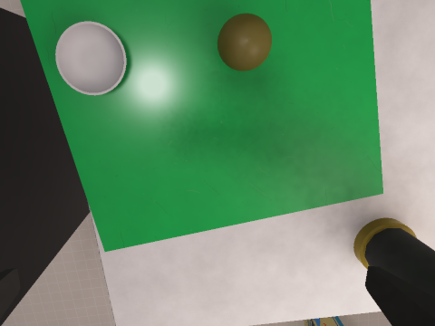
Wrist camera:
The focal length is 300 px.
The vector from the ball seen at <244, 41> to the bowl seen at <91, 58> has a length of 8.1 inches.
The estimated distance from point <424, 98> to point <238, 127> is 10.5 inches.
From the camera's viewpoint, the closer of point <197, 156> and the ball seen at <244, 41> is the ball seen at <244, 41>.
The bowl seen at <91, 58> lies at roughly 15.4 inches from the camera.
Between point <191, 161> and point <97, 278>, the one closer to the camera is point <191, 161>.
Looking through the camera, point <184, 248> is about 18.9 inches away.
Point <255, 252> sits 19.4 inches from the camera.
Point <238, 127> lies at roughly 17.2 inches from the camera.
